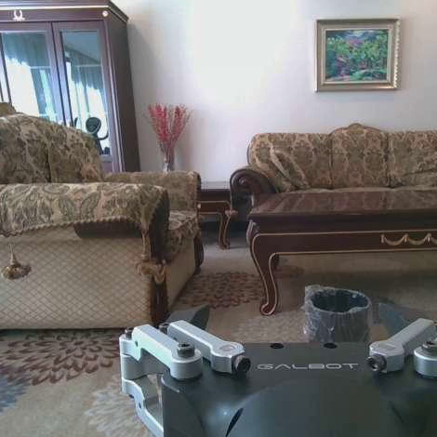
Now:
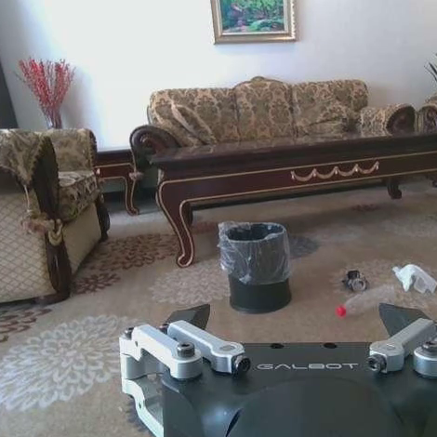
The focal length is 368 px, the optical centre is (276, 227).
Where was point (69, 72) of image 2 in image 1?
[186, 114]
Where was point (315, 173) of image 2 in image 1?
[406, 238]
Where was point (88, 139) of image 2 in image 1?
[195, 182]
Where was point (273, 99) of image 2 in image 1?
[369, 146]
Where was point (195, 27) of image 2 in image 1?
[300, 76]
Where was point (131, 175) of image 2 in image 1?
[227, 212]
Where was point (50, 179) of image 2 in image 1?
[162, 224]
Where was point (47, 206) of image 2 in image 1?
[157, 248]
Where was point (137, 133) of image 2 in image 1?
[236, 175]
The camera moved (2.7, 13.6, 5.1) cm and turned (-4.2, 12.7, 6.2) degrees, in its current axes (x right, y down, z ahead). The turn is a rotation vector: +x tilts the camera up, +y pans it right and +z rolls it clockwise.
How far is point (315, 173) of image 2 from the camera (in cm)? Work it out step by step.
Same point in image 1: (406, 238)
Lens distortion: small
Without the rotation = (406, 238) rotated by (4.2, -12.7, -6.2) degrees = (319, 202)
Shift in y = 202 - 173 = 29 px
Pixels from centre = 202 - 227 = -25 px
Depth = (focal length · move down - pixels from centre · move ahead) / shift = (368 · 13.6 - (-25) · 5.1) / 29 = (5004.8 - (-127.5)) / 29 = 5132.3 / 29 = 177.0 cm
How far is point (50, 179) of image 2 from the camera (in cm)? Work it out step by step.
Same point in image 1: (162, 224)
Lens distortion: small
Without the rotation = (162, 224) rotated by (4.2, -12.7, -6.2) degrees = (63, 214)
Shift in y = 214 - 179 = 35 px
Pixels from centre = 214 - 227 = -13 px
Depth = (focal length · move down - pixels from centre · move ahead) / shift = (368 · 13.6 - (-13) · 5.1) / 35 = (5004.8 - (-66.3)) / 35 = 5071.1 / 35 = 144.9 cm
